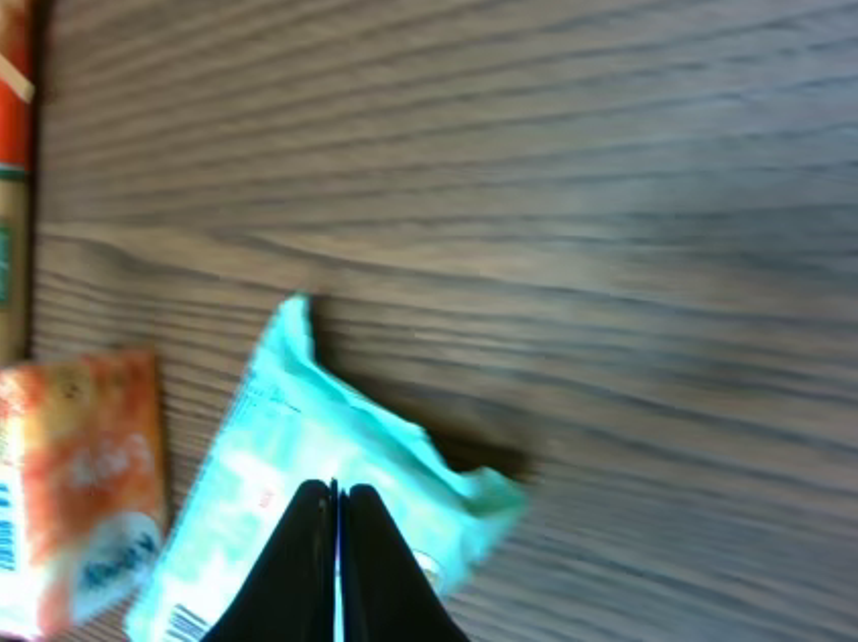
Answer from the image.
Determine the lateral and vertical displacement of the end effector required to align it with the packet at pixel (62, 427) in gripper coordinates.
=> 78 millimetres to the left; 43 millimetres down
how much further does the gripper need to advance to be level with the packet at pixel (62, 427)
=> about 75 millimetres
